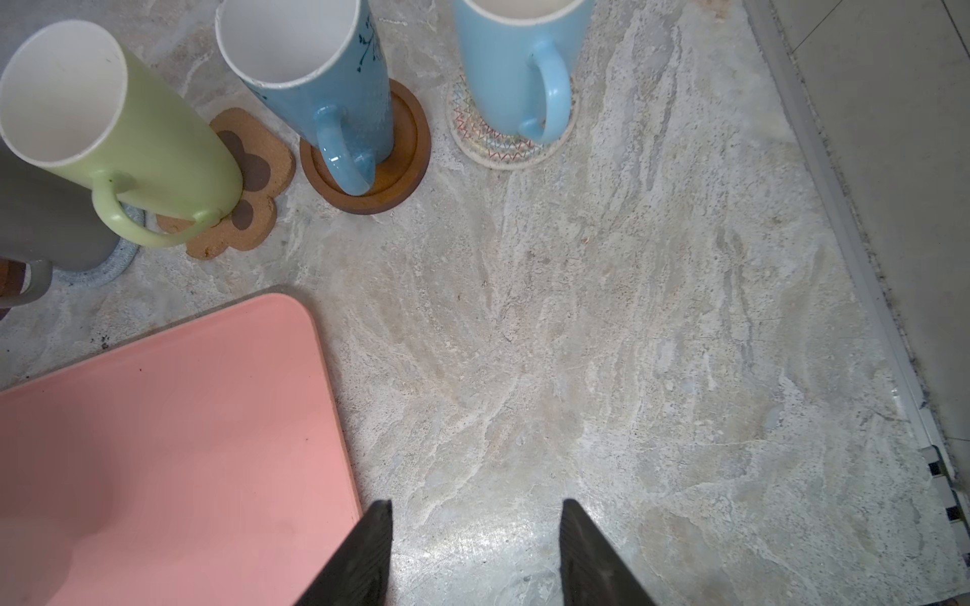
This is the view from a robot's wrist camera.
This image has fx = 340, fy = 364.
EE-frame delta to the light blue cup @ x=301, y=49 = left by 0.10 meters, then up by 0.14 meters, then forward by 0.21 meters
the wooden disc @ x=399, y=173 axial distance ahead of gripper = 0.24 meters
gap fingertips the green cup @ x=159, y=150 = 0.27 meters
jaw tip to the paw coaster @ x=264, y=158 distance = 0.32 meters
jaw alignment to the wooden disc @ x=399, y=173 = left by 0.05 meters, then up by 0.07 meters
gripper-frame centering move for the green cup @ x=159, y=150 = left by 0.19 meters, then up by 0.08 meters
